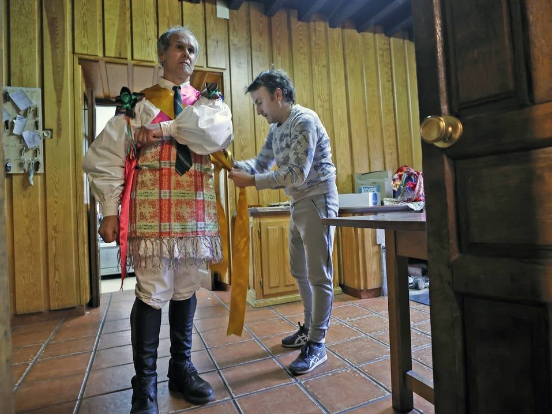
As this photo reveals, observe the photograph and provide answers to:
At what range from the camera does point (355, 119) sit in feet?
13.2

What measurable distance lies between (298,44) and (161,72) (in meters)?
2.72

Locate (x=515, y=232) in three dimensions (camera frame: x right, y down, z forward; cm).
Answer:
(47, 5, 66)

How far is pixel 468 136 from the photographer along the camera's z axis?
705 millimetres

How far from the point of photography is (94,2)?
10.3ft

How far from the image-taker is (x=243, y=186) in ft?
5.86

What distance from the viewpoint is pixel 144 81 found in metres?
3.78

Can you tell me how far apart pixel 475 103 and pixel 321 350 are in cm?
156

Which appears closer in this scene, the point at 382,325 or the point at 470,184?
the point at 470,184

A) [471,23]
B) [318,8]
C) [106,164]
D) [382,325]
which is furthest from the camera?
[318,8]

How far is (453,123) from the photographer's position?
0.71 m

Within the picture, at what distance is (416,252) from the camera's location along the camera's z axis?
1337 mm

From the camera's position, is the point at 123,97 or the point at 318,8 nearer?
the point at 123,97

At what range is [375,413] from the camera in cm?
141

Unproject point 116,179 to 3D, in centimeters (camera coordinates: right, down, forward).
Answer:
(-65, -12, 144)

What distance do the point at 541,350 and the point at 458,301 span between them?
0.16 metres

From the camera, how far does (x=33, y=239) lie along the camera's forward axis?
3.01 meters

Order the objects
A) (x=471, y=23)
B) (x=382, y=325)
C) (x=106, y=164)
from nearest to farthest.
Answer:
(x=471, y=23)
(x=106, y=164)
(x=382, y=325)

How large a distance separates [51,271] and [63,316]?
398 mm

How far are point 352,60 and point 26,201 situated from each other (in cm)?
366

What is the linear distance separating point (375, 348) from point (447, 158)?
161cm

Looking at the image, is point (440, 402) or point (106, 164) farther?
point (106, 164)

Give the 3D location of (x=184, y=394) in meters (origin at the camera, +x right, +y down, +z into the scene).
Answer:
(-0.41, 0.85, 1.62)
